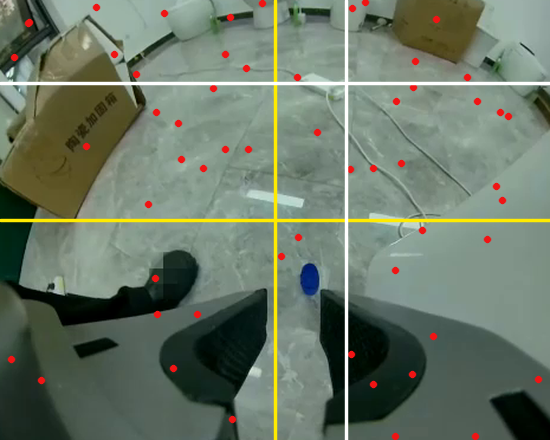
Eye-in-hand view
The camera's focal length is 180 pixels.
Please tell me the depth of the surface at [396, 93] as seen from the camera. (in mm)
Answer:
636 mm
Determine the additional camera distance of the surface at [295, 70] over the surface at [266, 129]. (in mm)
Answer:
149 mm
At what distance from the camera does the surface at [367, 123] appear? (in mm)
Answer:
584 mm
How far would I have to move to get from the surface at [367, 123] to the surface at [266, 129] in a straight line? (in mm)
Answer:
398 mm
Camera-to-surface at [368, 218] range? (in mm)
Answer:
467 mm
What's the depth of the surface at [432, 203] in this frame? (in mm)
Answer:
445 mm
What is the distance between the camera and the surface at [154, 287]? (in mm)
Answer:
418 mm
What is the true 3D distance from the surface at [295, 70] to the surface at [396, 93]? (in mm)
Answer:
548 mm
